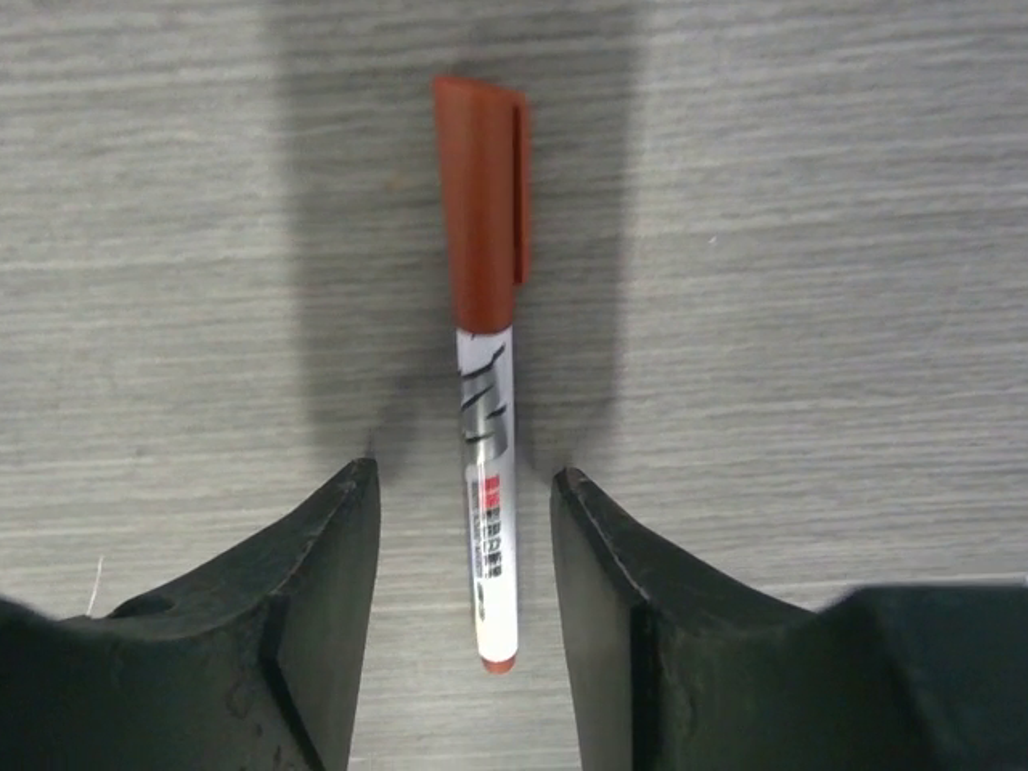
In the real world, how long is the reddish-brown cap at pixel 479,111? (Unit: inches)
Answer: About 1.6 in, I think.
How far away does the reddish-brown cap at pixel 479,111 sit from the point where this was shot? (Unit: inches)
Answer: The depth is 4.0 in.
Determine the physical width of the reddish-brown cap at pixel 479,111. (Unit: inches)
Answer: The reddish-brown cap at pixel 479,111: about 0.5 in.
